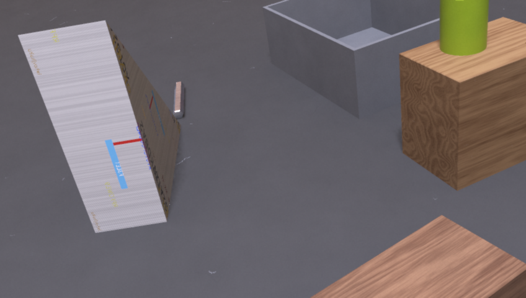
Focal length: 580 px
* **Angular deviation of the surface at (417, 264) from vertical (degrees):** 90
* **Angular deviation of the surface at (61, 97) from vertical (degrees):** 0
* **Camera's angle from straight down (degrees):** 59
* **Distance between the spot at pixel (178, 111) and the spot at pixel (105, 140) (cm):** 16
